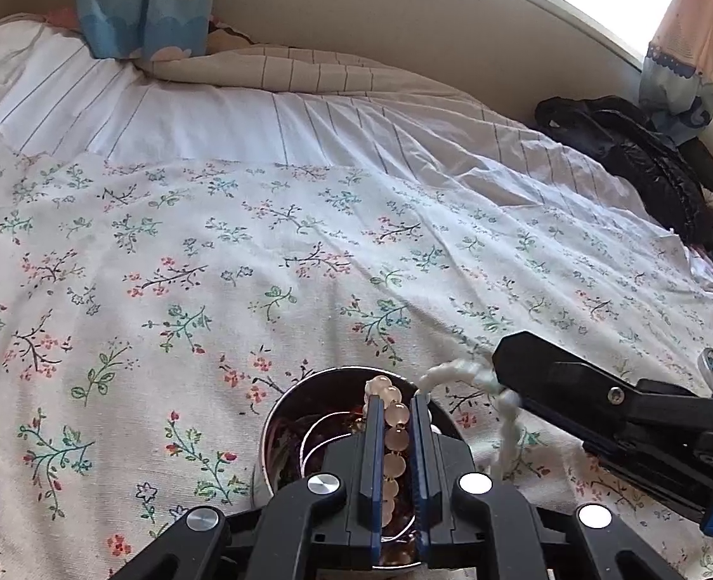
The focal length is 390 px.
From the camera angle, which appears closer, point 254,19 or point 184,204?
point 184,204

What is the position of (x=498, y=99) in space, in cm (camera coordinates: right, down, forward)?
(39.4, -55.4, 97.7)

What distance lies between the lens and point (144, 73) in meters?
0.616

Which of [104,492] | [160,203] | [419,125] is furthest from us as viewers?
[419,125]

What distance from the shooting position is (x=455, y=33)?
0.851m

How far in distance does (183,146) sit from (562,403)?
506 mm

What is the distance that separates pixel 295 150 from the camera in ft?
1.655

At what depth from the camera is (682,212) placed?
0.655 metres

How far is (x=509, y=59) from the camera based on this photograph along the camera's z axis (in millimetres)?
906

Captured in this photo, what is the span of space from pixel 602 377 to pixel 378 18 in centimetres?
99.8

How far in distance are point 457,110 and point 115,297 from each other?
0.725 metres

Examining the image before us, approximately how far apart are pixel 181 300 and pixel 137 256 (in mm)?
69

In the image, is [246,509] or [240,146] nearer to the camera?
[246,509]

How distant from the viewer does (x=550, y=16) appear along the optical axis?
83.2 centimetres

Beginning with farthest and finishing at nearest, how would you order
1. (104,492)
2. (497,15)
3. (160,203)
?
(497,15)
(160,203)
(104,492)

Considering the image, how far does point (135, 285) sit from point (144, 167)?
23.4cm

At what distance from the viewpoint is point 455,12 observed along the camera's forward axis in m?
0.815

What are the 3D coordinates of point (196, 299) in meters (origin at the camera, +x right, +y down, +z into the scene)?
(-0.105, 0.005, 0.240)

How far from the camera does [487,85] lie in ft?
3.114

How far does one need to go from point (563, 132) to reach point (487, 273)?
2.362 ft

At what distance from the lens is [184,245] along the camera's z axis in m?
0.289

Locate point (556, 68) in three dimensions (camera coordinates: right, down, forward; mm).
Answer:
(583, -680, 930)

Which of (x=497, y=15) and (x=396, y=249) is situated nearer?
(x=396, y=249)
